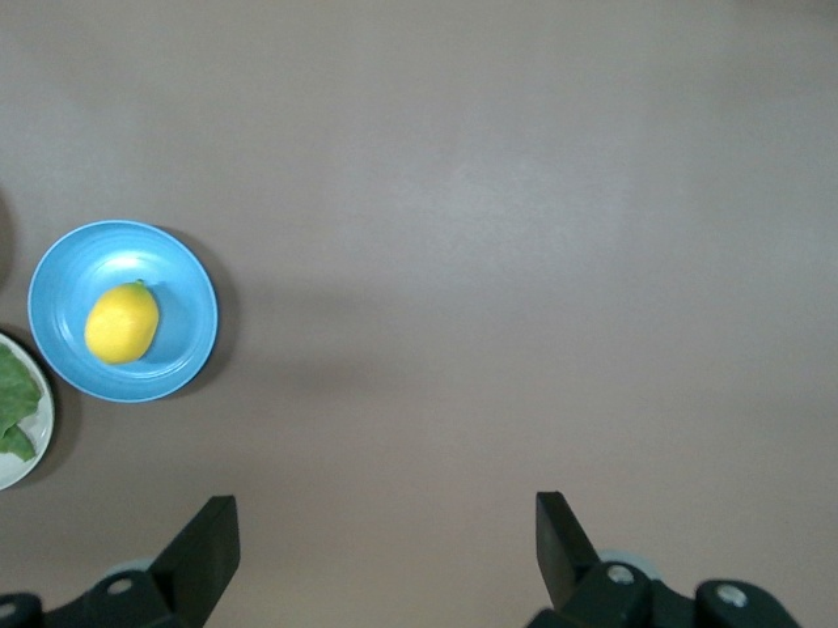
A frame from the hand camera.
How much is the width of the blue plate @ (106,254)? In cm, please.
Approx. 19.8 cm
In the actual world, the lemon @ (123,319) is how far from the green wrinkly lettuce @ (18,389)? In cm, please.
Approx. 17.7 cm
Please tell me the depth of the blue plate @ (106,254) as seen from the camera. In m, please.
Approx. 0.552 m
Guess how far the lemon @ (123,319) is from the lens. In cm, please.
Approx. 50.7 cm
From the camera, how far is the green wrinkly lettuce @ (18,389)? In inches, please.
Approx. 22.1 in
